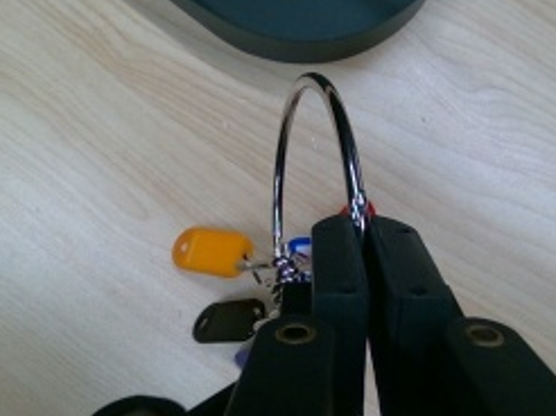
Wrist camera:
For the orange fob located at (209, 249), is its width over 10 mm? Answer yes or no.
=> yes
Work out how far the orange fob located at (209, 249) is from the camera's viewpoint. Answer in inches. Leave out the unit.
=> 9.3
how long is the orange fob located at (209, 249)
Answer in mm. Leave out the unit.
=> 36
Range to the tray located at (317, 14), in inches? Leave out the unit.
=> 9.8
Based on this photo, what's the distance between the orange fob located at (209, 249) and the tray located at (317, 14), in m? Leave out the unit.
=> 0.130
